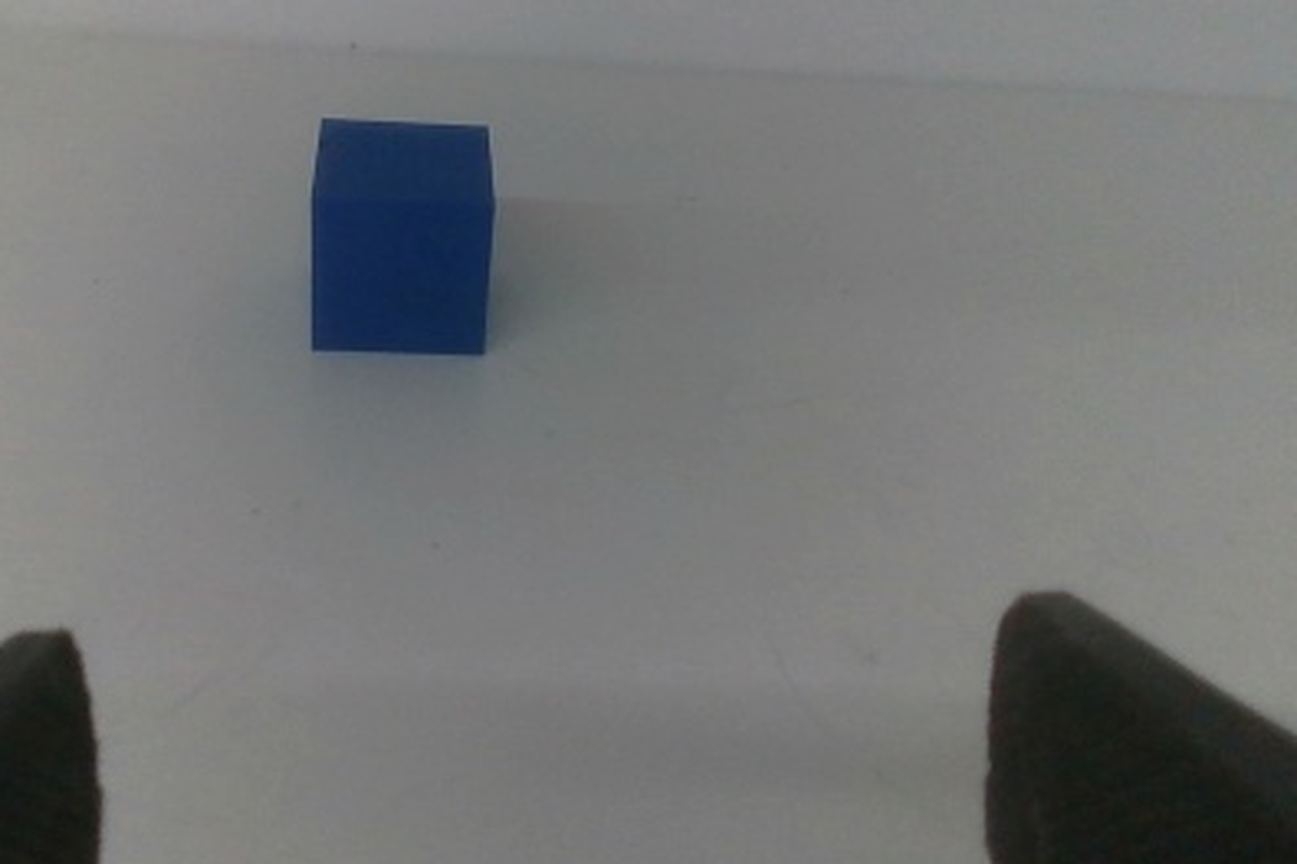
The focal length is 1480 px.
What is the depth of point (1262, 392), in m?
0.447
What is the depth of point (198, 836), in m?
0.289
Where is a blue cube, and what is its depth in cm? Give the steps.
Position in the image: (402, 234)
Endpoints: (395, 353), (406, 124)
Size in the image = sqrt((406 - 395)**2 + (353 - 124)**2) = 229 px
Real size ~ 6.9 cm
Distance = focal length * real size / size in the image = 1480 * 6.9 / 229 = 44.6 cm
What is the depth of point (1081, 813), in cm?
10.3
